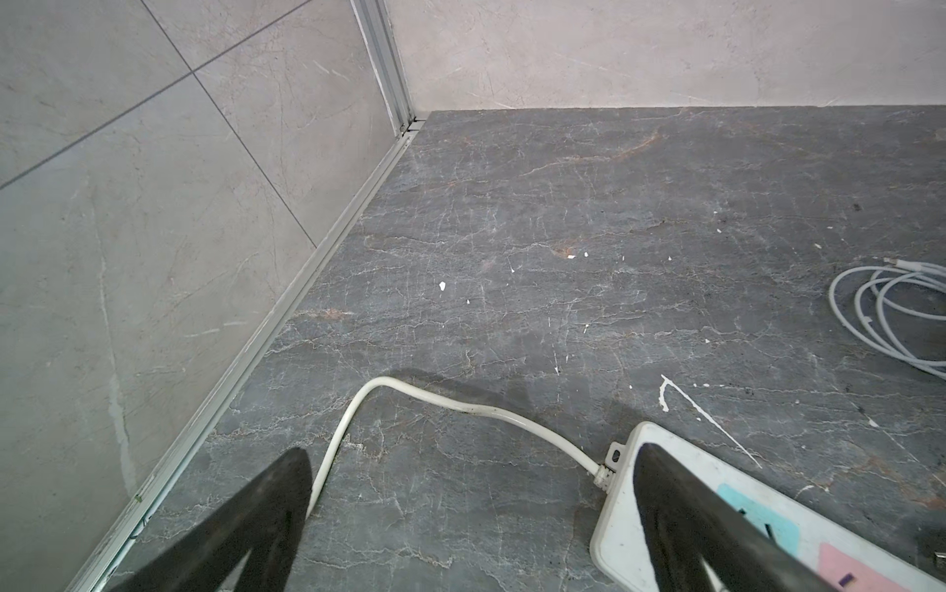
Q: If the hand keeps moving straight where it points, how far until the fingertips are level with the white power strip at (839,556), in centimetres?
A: 2.1 cm from the fingertips.
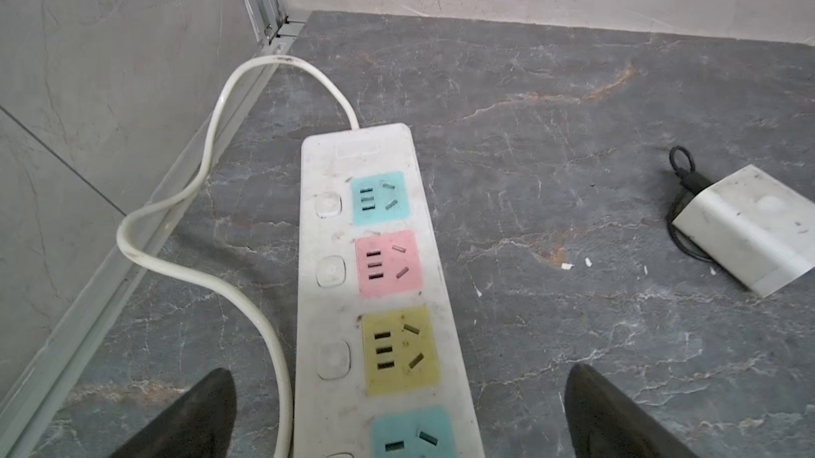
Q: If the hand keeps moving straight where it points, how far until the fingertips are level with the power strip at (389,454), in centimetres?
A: 2.2 cm from the fingertips.
